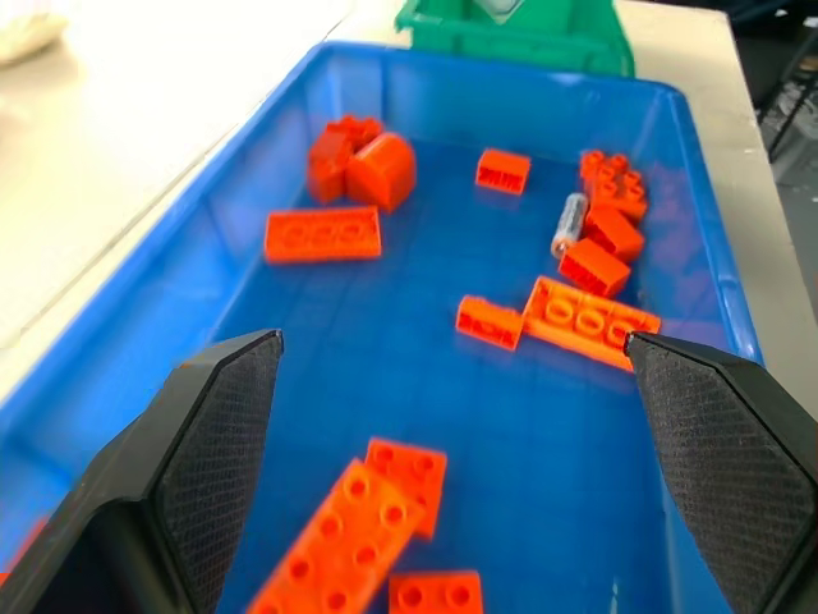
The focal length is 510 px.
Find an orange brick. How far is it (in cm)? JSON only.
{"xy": [359, 531], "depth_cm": 16.4}
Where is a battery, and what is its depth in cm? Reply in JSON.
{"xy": [569, 227], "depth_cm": 26.6}
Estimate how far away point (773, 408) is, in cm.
6.4
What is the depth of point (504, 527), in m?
0.18
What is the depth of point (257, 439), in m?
0.09
